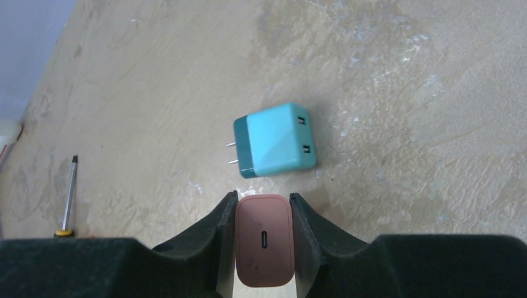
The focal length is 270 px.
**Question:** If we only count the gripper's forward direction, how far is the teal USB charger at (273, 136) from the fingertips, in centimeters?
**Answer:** ~3.5 centimeters

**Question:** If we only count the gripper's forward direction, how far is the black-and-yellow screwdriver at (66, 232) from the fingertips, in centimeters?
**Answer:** ~8.2 centimeters

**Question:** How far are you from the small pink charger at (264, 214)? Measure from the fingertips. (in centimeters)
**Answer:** ~2.1 centimeters

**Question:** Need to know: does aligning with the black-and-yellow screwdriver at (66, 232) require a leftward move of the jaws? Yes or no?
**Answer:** yes

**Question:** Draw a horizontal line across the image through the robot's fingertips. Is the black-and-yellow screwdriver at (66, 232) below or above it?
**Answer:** below

